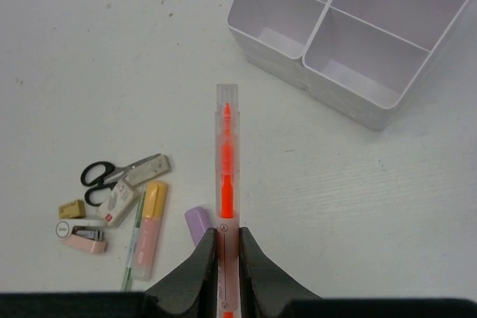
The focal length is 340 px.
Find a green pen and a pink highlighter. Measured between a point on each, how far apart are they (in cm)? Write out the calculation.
Green pen: at (127, 281), depth ≈ 41.1 cm
Pink highlighter: at (157, 188), depth ≈ 40.2 cm
Difference across the image ≈ 11.8 cm
Depth difference = 41.1 - 40.2 = 0.9 cm
Distance = sqrt(difference across the image^2 + depth difference^2) = sqrt(11.8^2 + 0.9^2) = 11.8 cm
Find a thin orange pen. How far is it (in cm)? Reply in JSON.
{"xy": [226, 224], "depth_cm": 13.6}
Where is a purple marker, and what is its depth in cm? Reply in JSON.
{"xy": [196, 217], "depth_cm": 38.0}
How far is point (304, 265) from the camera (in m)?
0.353
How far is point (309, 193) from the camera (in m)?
0.363
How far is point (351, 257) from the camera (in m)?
0.340
